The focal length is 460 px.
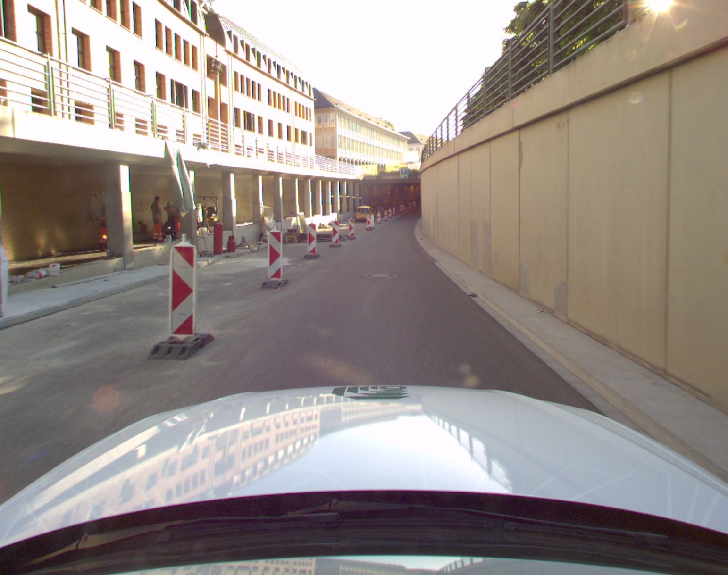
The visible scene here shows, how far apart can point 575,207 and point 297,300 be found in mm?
4797

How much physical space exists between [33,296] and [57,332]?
2843 mm

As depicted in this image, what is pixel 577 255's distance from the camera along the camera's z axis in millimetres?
5588

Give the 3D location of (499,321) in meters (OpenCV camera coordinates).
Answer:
(1.92, 0.43, 6.65)

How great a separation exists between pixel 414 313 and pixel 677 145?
420 centimetres

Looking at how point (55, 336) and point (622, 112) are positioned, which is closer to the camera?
point (622, 112)

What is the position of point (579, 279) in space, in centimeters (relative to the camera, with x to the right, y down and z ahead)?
(260, -13, 557)

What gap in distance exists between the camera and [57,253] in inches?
587

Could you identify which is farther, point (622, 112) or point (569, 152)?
point (569, 152)

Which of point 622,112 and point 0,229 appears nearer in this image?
point 622,112

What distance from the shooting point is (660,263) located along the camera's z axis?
3960 millimetres

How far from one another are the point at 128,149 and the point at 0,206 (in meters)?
3.65

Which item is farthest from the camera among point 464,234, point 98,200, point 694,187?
point 98,200

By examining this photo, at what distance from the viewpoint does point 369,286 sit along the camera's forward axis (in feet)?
31.5

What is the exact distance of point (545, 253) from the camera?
6.67 meters

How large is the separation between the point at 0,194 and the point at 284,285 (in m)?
5.28

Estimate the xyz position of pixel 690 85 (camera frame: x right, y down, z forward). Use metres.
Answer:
(2.53, -1.54, 3.33)

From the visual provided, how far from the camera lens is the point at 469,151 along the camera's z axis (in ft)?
37.9

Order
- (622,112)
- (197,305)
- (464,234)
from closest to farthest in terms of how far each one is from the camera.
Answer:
(622,112), (197,305), (464,234)

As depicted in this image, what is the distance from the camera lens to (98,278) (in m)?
10.5

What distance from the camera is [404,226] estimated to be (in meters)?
43.3

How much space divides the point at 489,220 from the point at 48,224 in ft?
44.8

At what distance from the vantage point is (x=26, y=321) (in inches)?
261
